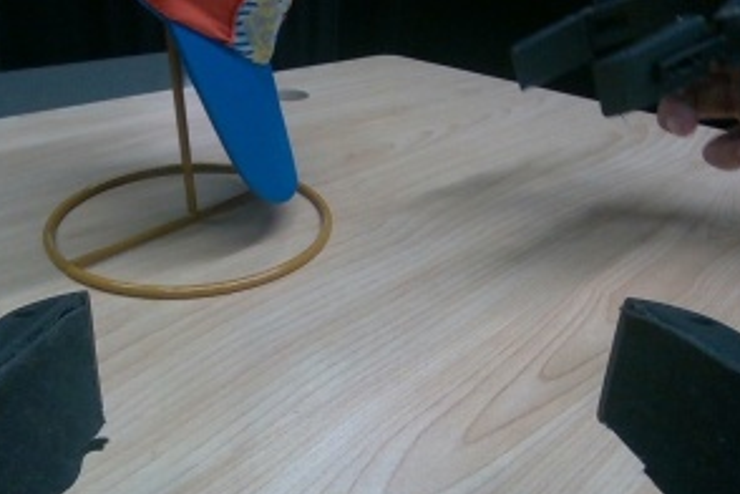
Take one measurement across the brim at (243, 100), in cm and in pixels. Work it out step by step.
True span ~ 8.0 cm
Opposite edges: (215, 40), (288, 198)
Apparent span = sqrt((288 - 215)**2 + (198 - 40)**2) = 174 px
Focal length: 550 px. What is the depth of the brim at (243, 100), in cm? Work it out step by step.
Distance from the camera = focal length * true span / apparent span = 550 * 8.0 / 174 = 25.3 cm
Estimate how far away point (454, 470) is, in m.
0.18
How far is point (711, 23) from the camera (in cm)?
21.4
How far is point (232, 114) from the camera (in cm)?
24.1
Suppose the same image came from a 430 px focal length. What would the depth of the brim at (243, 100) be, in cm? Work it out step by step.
Distance from the camera = focal length * true span / apparent span = 430 * 8.0 / 174 = 19.8 cm
